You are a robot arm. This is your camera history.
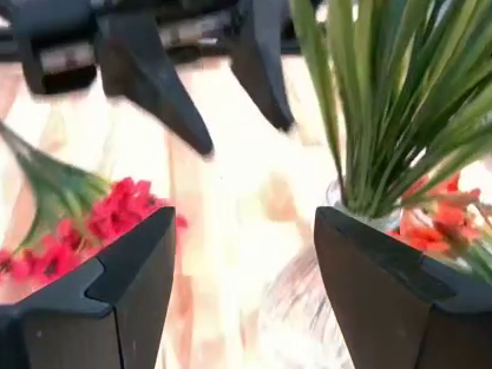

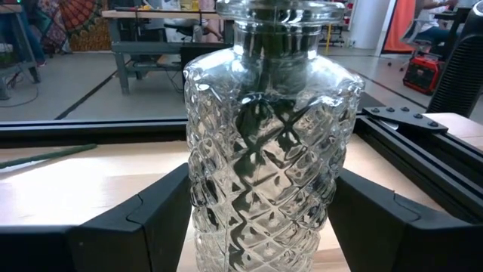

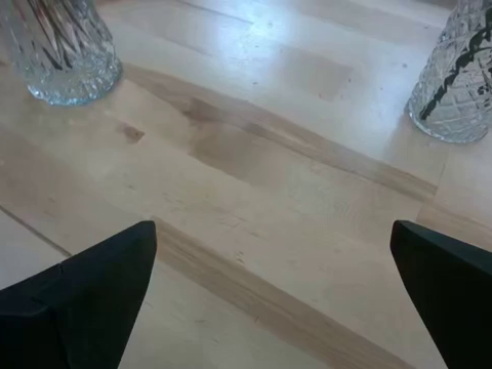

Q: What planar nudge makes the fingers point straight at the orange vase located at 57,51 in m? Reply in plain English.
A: Move the gripper 0.133m left and 0.059m up.
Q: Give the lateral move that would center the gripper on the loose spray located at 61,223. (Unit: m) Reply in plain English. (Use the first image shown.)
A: Just about 0.137m left.
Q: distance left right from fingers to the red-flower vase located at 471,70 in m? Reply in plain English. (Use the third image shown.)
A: It's 0.110m right.
